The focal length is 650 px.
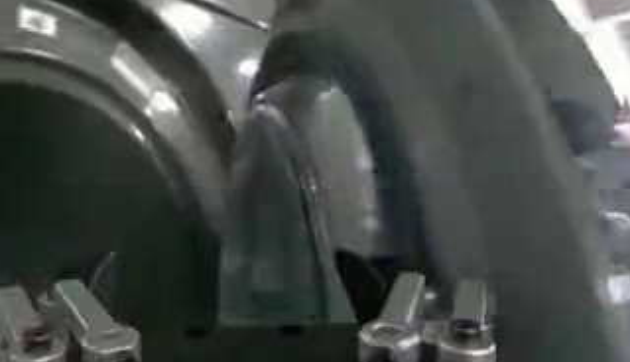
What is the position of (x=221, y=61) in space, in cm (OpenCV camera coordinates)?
(-9.2, -11.7, 62.8)

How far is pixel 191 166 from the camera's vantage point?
59.9 cm

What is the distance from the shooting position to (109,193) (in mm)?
553

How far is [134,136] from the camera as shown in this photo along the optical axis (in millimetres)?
553

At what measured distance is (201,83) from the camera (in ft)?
1.96

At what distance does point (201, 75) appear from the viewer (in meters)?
0.59

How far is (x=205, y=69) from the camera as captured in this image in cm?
59.8

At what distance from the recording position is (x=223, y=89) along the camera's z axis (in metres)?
0.63

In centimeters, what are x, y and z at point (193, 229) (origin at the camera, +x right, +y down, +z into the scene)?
(-11.2, 4.4, 59.5)

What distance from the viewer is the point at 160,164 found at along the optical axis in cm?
57.3

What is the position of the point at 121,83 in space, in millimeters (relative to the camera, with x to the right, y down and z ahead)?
(-167, -83, 539)

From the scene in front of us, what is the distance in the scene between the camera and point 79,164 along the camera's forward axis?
20.90 inches
